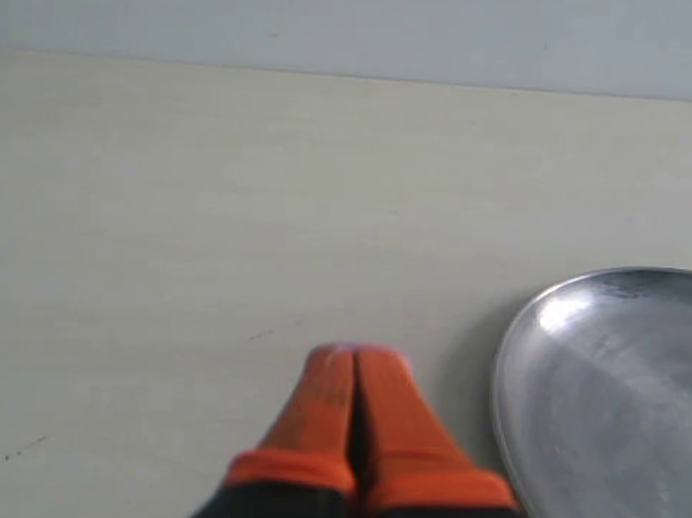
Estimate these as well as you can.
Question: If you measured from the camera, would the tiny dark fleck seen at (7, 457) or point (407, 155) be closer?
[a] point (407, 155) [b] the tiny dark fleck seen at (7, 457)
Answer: [b]

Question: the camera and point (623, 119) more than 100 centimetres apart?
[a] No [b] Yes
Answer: [a]

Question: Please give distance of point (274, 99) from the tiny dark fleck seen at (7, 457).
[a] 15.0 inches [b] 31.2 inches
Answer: [a]

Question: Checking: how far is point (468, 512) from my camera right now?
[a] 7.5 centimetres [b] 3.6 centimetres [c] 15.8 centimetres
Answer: [a]

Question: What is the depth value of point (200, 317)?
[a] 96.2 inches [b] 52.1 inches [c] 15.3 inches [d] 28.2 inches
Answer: [c]

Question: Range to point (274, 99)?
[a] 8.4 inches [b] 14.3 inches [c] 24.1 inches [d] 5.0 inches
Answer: [c]

